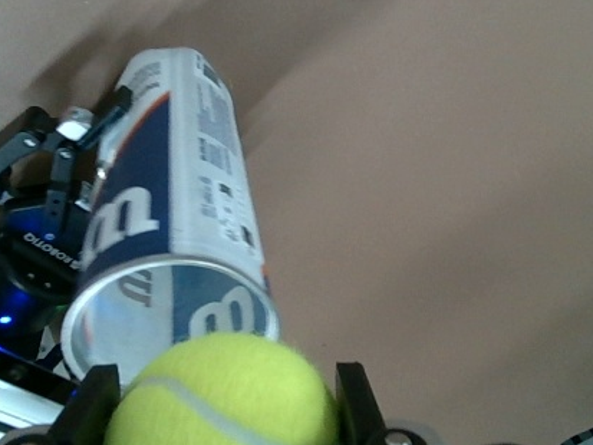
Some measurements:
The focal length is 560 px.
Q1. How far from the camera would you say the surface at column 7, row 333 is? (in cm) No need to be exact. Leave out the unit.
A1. 29

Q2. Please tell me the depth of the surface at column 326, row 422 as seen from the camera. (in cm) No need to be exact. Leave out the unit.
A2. 14

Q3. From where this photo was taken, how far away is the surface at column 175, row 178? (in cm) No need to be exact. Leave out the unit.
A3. 22

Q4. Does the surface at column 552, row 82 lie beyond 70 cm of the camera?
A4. No.

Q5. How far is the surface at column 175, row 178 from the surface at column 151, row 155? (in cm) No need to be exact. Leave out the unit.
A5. 2

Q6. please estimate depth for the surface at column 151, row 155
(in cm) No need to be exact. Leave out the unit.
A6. 23

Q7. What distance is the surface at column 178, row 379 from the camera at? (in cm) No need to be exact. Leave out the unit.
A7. 13

